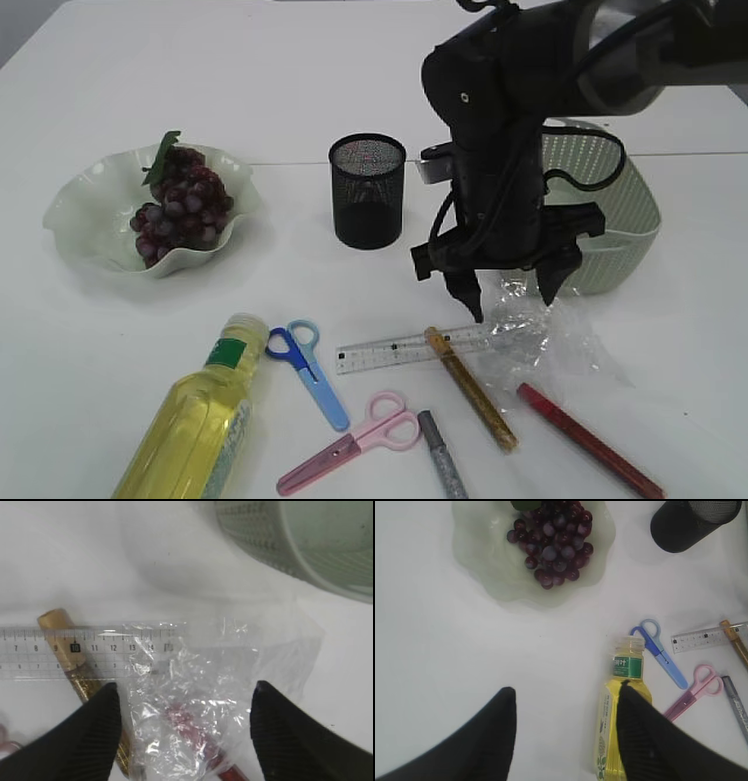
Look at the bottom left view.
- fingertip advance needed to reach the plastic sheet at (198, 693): 2.3 inches.
